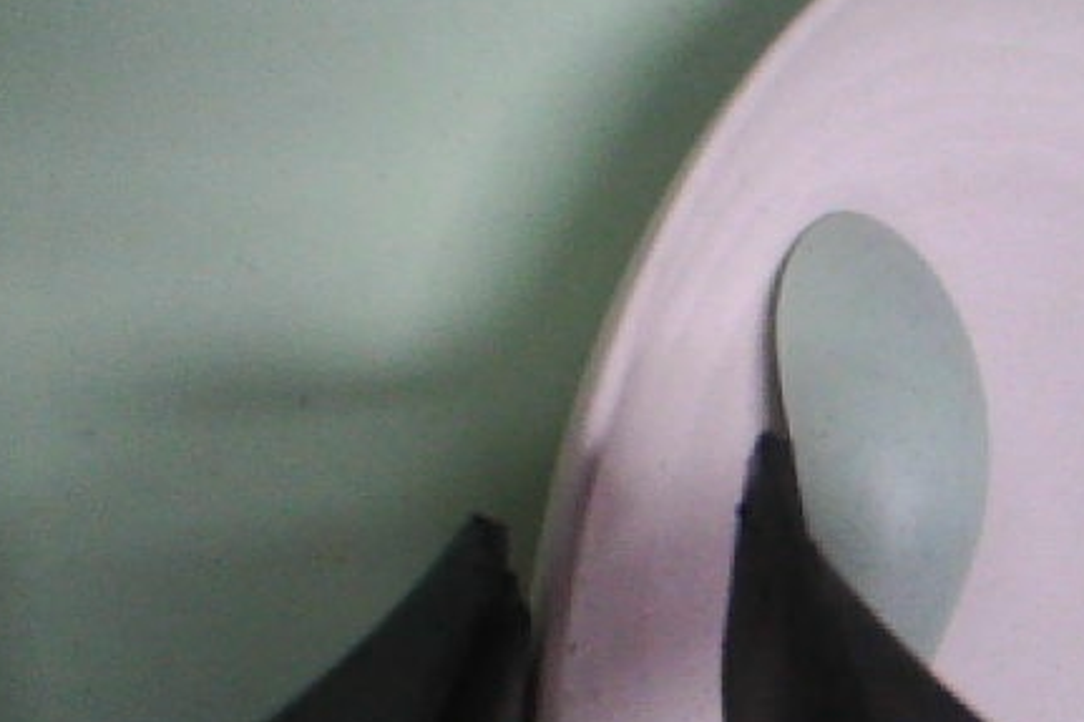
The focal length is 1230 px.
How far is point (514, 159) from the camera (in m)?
0.161
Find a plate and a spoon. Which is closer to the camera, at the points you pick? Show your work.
Plate: pixel (1047, 86), depth ≈ 20.7 cm
Spoon: pixel (881, 383), depth ≈ 17.2 cm
Depths: 17.2 < 20.7
Answer: spoon
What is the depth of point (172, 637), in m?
0.133
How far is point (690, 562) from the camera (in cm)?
16.0
